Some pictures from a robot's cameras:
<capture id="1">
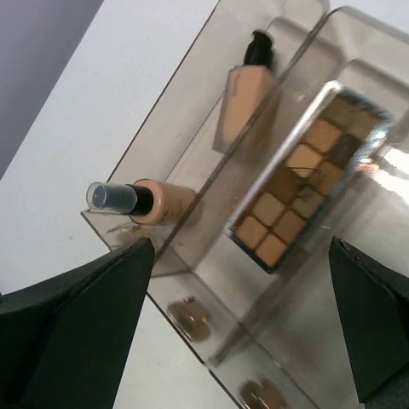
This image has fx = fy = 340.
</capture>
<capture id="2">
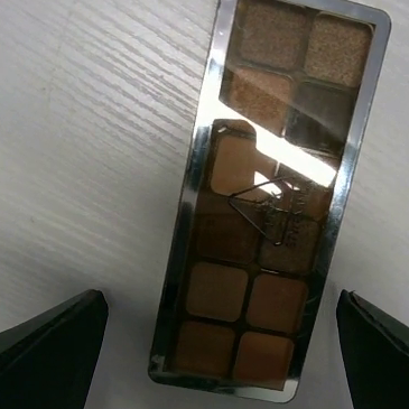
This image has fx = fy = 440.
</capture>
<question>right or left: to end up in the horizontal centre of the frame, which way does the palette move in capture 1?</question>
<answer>left</answer>
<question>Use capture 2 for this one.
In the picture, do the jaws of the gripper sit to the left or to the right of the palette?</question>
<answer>left</answer>
